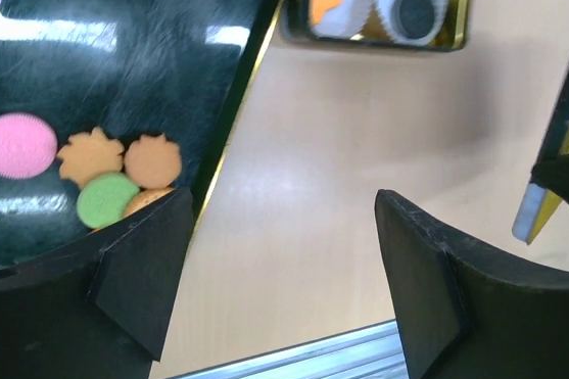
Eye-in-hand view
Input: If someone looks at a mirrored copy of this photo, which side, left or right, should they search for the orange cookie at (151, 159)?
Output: right
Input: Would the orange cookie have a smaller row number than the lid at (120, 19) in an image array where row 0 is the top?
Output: no
